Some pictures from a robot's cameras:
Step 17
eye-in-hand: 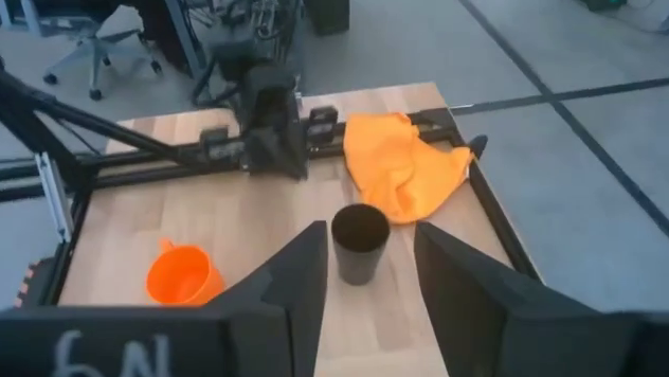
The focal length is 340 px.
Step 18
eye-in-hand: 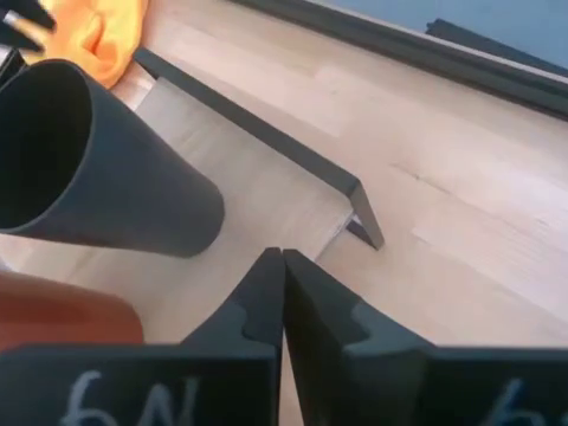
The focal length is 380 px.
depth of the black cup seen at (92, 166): 0.14 meters.
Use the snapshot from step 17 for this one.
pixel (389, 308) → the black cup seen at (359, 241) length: 0.11 meters.
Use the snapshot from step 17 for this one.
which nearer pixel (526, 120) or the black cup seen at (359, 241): The black cup seen at (359, 241).
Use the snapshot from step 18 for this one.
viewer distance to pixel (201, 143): 0.28 meters.
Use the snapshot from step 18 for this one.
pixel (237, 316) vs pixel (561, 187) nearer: Pixel (237, 316).
